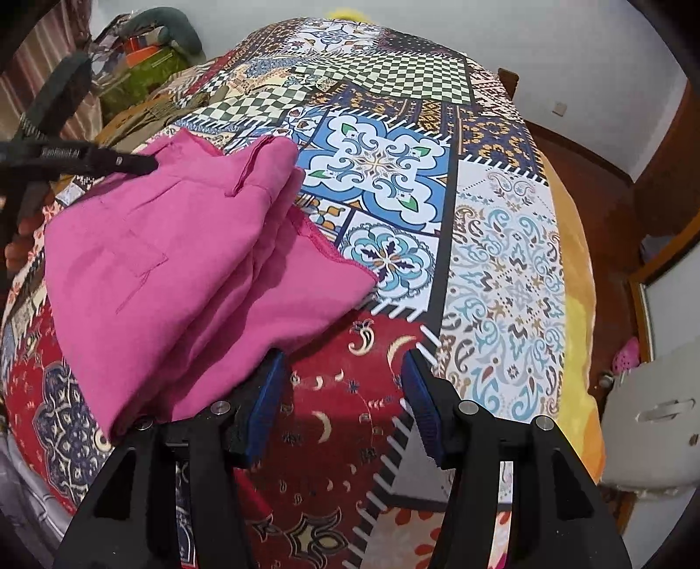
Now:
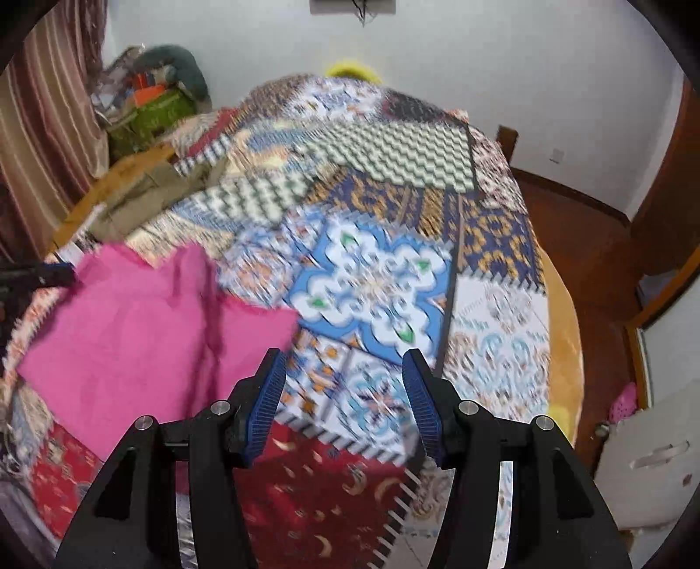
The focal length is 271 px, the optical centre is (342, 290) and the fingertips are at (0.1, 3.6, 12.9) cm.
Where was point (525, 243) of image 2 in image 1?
[523, 142]
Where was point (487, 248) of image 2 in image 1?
[486, 142]
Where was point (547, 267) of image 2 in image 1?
[547, 167]
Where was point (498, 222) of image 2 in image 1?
[496, 125]
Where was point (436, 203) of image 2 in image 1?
[434, 110]
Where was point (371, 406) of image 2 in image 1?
[376, 262]
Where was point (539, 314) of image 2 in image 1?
[543, 200]
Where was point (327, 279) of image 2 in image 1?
[329, 158]
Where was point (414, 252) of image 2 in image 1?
[414, 140]
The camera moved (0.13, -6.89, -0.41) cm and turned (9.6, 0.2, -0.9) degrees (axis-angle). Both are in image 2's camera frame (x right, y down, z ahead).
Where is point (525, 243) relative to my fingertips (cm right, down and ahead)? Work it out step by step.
In image 1: (523, 142)
Lens distortion: too large to triangulate
Depth ≈ 24.5 cm
Right of the camera ≈ 20.1 cm
Down from the camera ≈ -5.2 cm
Offset = (right, down, depth) - fingertips = (20.1, -5.2, 24.5) - (0.1, 3.6, 12.9) = (20.0, -8.8, 11.6) cm
Would the fingertips close on that exact spot? no
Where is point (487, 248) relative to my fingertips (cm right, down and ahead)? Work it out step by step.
In image 1: (486, 142)
Lens distortion: too large to triangulate
Depth ≈ 24.8 cm
Right of the camera ≈ 14.9 cm
Down from the camera ≈ -4.4 cm
Offset = (right, down, depth) - fingertips = (14.9, -4.4, 24.8) - (0.1, 3.6, 12.9) = (14.8, -8.0, 11.9) cm
Would the fingertips close on that exact spot? no
